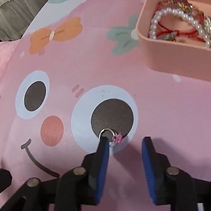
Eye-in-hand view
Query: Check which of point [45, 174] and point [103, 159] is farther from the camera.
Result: point [45, 174]
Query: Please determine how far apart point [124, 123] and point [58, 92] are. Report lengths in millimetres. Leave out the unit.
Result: 87
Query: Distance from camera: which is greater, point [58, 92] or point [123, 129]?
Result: point [58, 92]
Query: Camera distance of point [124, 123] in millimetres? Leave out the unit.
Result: 140
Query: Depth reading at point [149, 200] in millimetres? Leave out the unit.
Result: 111
